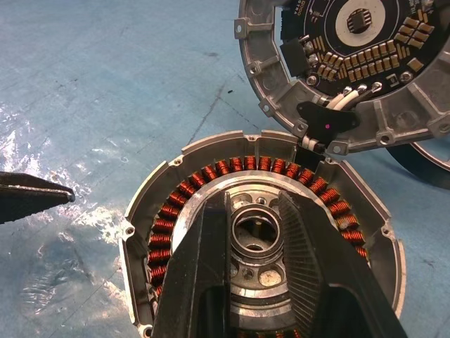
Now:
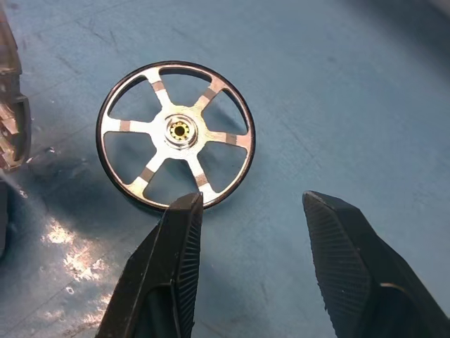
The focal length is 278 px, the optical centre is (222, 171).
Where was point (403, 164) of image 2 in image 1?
out of view
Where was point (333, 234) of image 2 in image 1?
on the gripper
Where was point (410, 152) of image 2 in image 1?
out of view
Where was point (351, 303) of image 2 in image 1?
on the gripper
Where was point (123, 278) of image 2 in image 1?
on the gripper
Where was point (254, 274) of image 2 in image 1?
out of view
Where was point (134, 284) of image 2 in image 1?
on the gripper
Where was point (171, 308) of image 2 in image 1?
on the gripper
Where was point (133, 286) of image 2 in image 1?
on the gripper
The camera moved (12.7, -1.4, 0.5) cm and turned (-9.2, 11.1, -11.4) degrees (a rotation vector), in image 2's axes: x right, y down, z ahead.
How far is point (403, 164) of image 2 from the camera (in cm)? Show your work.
Same point in image 1: out of view, so can't triangulate
Estimated depth ≈ 21.3 cm
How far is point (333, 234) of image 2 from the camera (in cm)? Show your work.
Same point in image 1: it moves with the camera, so can't triangulate
Estimated depth ≈ 7.8 cm
